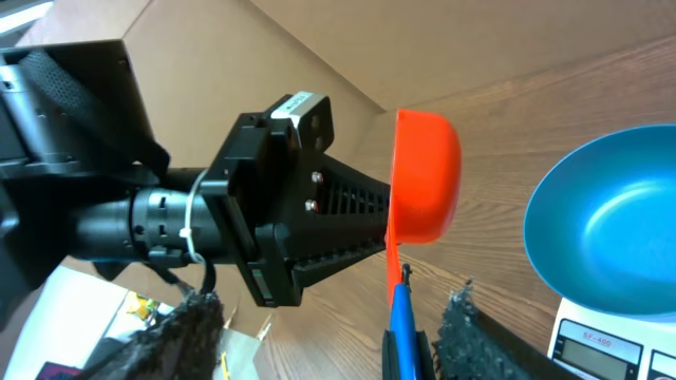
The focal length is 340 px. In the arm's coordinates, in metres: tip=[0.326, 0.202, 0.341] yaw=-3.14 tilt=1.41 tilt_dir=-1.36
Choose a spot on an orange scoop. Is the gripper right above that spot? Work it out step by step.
Orange scoop: at (426, 157)
Where the gripper would land: below the picture
Gap right in the picture ≈ 0.028 m
Gap up in the picture ≈ 0.067 m
Picture right, in the arm's axes = (cos(yaw), sin(yaw)) = (cos(-3.14), sin(-3.14)) = (-1.000, -0.002)
Picture up, in the arm's axes = (-sin(yaw), cos(yaw)) = (0.002, -1.000)
Move = gap right × picture right + gap up × picture up = 0.028 × (-1.000, -0.002) + 0.067 × (0.002, -1.000) = (-0.028, -0.067) m
New position = tip + move = (0.326, 0.202) + (-0.028, -0.067) = (0.298, 0.135) m
Distance to move = √((-0.028)² + (-0.067)²) = 0.073 m
Lined up (within 0.02 m)? 0.073 ≥ 0.02, so no
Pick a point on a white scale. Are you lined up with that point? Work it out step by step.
White scale: at (611, 347)
Where the gripper would land: below the picture
Gap right in the picture ≈ -0.013 m
Gap up in the picture ≈ 0.095 m
Picture right, in the arm's axes = (cos(yaw), sin(yaw)) = (cos(-3.14), sin(-3.14)) = (-1.000, -0.002)
Picture up, in the arm's axes = (-sin(yaw), cos(yaw)) = (0.002, -1.000)
Move = gap right × picture right + gap up × picture up = -0.013 × (-1.000, -0.002) + 0.095 × (0.002, -1.000) = (0.013, -0.095) m
New position = tip + move = (0.326, 0.202) + (0.013, -0.095) = (0.339, 0.107) m
Distance to move = √(0.013² + (-0.095)²) = 0.096 m
Lined up (within 0.02 m)? 0.096 ≥ 0.02, so no
